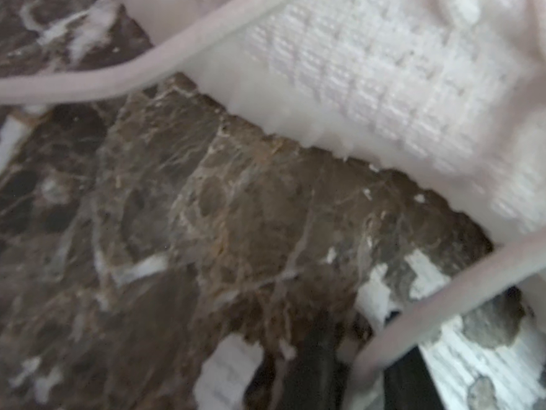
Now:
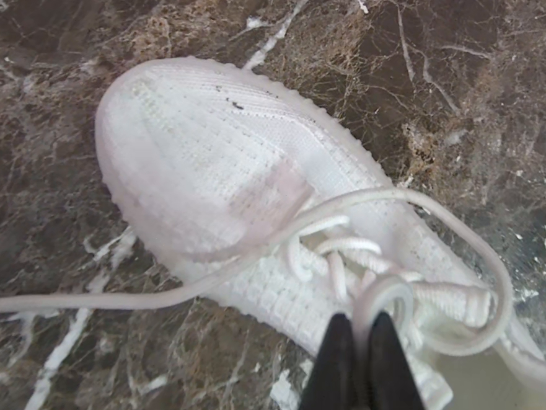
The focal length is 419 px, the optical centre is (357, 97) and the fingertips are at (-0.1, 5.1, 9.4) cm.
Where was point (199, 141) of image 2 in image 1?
out of view
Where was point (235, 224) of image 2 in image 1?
out of view
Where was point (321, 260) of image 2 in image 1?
out of view
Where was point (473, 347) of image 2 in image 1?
out of view
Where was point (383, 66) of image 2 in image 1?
out of view
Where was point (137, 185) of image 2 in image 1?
out of view
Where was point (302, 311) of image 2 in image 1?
[452, 99]
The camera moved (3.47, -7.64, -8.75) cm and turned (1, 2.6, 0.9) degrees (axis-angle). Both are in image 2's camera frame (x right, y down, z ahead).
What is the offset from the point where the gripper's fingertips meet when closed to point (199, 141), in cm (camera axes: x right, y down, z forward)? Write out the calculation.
Match in image 1: out of view, so can't triangulate
Depth by eye ≈ 18.4 cm
Right of the camera = (x − centre x) × depth / focal length = (199 − 357) × 18.4 / 419 = -6.9 cm
Down from the camera = (y − centre y) × depth / focal length = (141 − 97) × 18.4 / 419 = 1.9 cm
Offset = (right, down, depth) − fingertips = (-6.9, 1.9, 18.4) − (-0.1, 5.1, 9.4) = (-6.8, -3.2, 9.0) cm
If I closed now, would that point be between the fingertips? no
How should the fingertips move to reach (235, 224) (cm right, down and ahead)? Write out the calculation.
Match in image 1: out of view, so can't triangulate
Depth by eye ≈ 16.4 cm
Right of the camera ≈ -4.8 cm
Down from the camera ≈ 4.7 cm
Offset = (right, down, depth) − fingertips = (-4.8, 4.7, 16.4) − (-0.1, 5.1, 9.4) = (-4.7, -0.4, 7.0) cm
If I closed now, would that point be between the fingertips? no
